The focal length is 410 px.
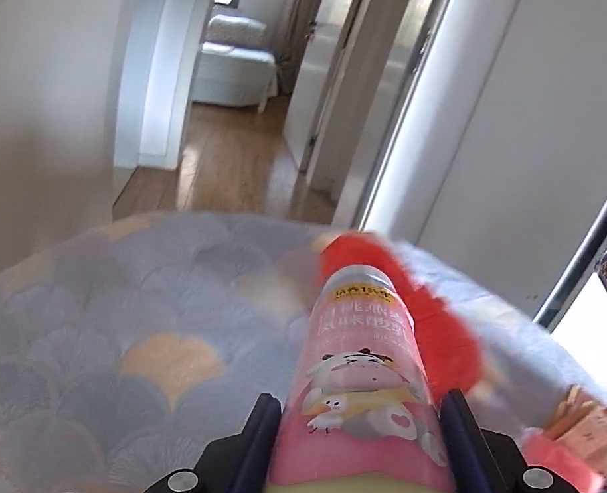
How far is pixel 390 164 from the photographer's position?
3.629 ft

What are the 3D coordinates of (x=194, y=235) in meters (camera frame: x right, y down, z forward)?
(-0.094, -0.011, 0.345)

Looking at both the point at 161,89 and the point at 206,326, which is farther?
the point at 161,89

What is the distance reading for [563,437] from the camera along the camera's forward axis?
0.201 meters

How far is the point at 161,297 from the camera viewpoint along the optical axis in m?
0.277

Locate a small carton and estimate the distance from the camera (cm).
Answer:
(602, 440), 18.2 cm

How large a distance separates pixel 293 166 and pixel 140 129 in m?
1.075

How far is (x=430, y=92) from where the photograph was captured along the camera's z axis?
99.7 centimetres

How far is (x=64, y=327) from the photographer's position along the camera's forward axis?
230 millimetres

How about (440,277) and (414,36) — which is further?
(414,36)

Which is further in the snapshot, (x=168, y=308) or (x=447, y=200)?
(x=447, y=200)

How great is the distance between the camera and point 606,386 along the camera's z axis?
88.6 centimetres

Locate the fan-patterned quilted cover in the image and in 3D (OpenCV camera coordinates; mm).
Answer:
(31, 379), at (-161, 68, 190)

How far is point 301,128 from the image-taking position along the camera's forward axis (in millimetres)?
2845

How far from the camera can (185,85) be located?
207.2 centimetres

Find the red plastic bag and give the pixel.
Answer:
(433,300)

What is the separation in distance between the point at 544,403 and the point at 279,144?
3.003 meters

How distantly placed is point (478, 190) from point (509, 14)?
0.516 metres

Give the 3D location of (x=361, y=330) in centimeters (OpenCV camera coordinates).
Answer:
(1.8, 2.6, 12.2)

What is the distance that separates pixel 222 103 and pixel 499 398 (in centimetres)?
370.7
